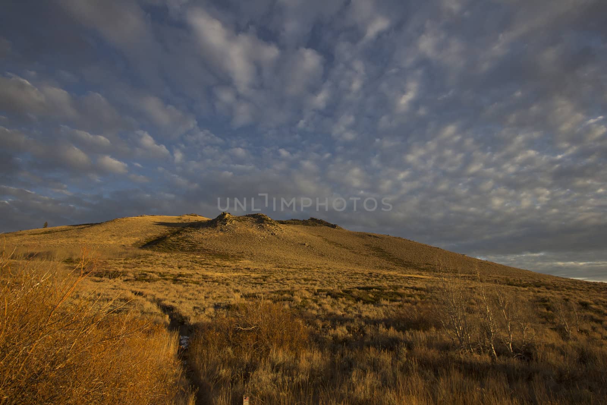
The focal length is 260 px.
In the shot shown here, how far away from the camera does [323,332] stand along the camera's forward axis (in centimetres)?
921

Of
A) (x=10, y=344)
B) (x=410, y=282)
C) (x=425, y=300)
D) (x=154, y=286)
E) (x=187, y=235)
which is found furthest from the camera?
(x=187, y=235)

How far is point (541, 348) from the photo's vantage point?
698 cm

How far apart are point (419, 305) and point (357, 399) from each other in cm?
958

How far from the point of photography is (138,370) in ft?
12.7

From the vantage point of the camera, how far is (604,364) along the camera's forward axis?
5.84m

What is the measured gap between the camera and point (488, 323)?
7074 mm

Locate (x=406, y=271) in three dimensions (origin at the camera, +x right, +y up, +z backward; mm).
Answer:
(20210, -13498, -51406)

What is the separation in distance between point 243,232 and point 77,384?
7589 cm

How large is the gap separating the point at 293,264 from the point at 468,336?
42.3 metres

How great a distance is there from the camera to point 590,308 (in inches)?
647

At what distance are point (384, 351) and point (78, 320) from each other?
6.71m

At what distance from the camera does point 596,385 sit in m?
4.75

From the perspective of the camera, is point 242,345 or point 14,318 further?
point 242,345

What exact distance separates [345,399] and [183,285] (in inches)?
767

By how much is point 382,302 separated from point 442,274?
9.29 metres

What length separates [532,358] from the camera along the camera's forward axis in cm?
666

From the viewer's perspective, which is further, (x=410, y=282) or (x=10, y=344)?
(x=410, y=282)

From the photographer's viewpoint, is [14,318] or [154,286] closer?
[14,318]

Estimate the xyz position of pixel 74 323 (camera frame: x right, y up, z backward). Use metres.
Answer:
(-2.91, -1.53, -3.34)

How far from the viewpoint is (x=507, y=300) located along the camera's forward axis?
301 inches

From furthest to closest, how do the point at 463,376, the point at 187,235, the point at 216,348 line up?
the point at 187,235 → the point at 216,348 → the point at 463,376

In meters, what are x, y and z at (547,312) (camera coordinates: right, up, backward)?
(13.64, -6.13, -14.70)
